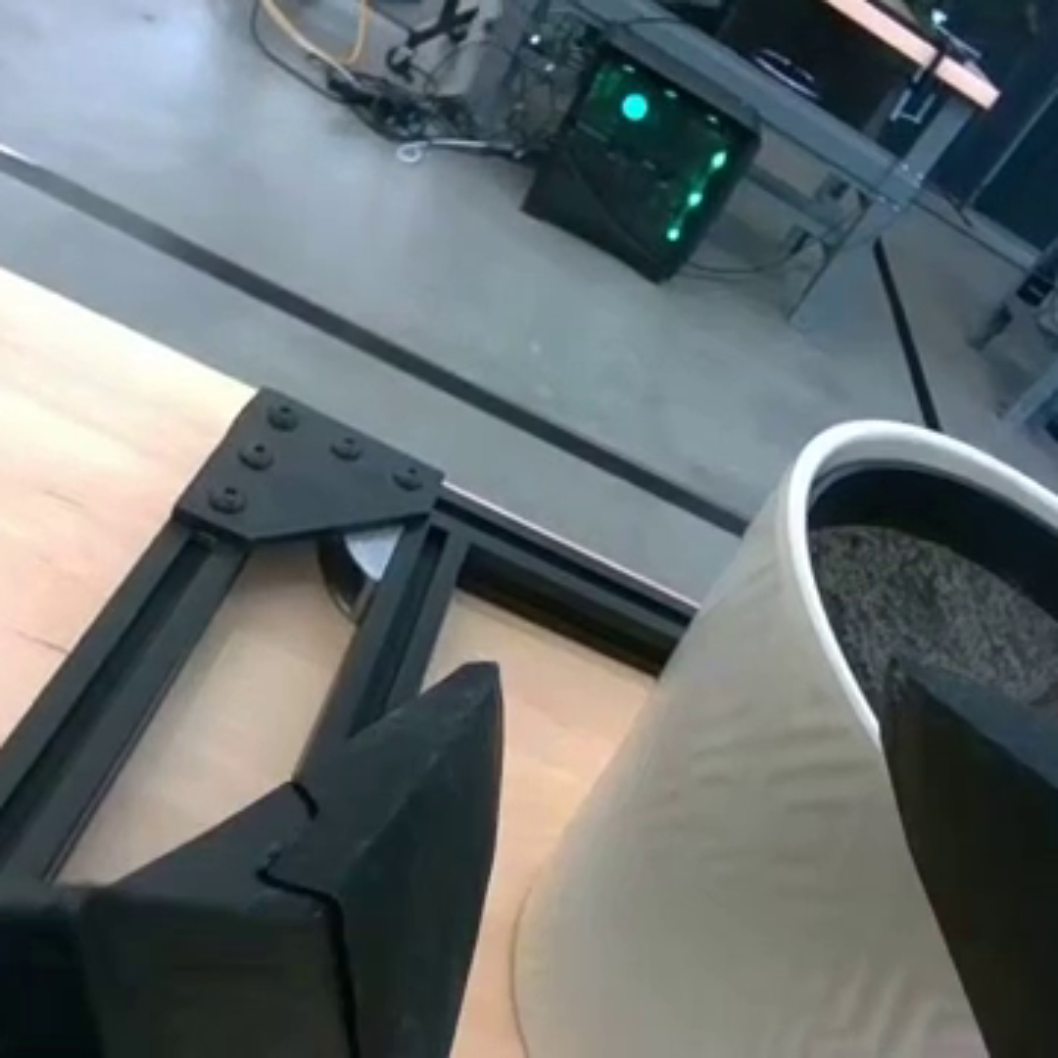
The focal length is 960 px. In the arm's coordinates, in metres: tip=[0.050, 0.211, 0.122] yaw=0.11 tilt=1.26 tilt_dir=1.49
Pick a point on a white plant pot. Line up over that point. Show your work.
White plant pot: at (836, 733)
Where the gripper would land: below the picture
Error right in the picture ≈ 0.026 m
Error up in the picture ≈ 0.008 m
Picture right, in the arm's axes = (cos(yaw), sin(yaw)) = (cos(0.11), sin(0.11)) = (0.994, 0.110)
Picture up, in the arm's axes = (-sin(yaw), cos(yaw)) = (-0.110, 0.994)
Move = error right × picture right + error up × picture up = 0.026 × (0.994, 0.110) + 0.008 × (-0.110, 0.994) = (0.025, 0.011) m
Goal = tip + move = (0.050, 0.211) + (0.025, 0.011) = (0.075, 0.222) m
Length of the move = √(0.025² + 0.011²) = 0.027 m
Lined up before moving (within 0.02 m)? 0.027 ≥ 0.02, so no
